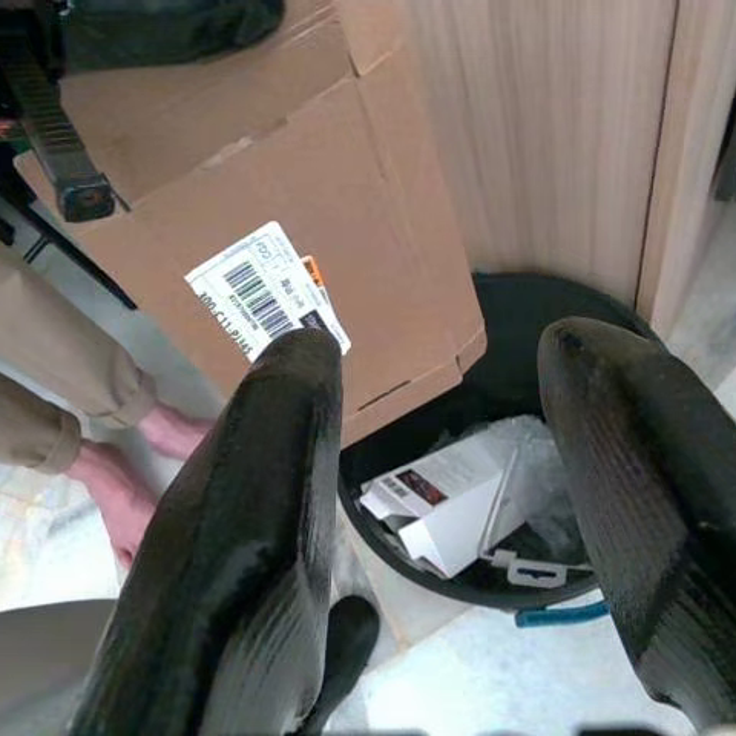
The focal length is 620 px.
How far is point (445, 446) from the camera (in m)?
0.63
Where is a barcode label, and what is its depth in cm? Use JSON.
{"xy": [266, 292], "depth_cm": 29.0}
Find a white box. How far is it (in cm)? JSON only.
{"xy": [436, 499], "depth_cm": 58.3}
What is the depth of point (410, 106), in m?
0.27
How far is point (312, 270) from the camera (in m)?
0.29
